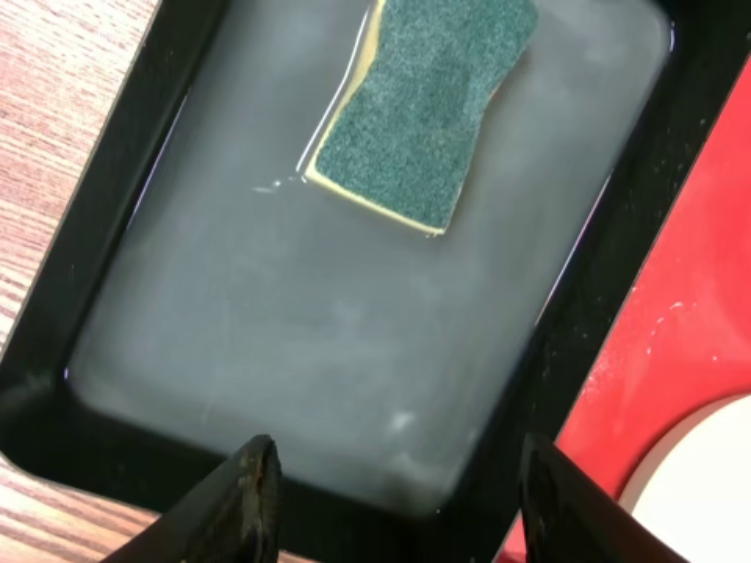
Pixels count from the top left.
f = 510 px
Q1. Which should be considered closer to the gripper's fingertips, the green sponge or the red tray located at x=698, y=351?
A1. the green sponge

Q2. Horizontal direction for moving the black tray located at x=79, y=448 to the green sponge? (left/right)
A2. right

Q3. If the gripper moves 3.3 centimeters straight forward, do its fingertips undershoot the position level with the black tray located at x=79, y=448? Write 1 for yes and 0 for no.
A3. 1

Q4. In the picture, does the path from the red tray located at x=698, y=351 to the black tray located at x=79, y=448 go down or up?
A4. down

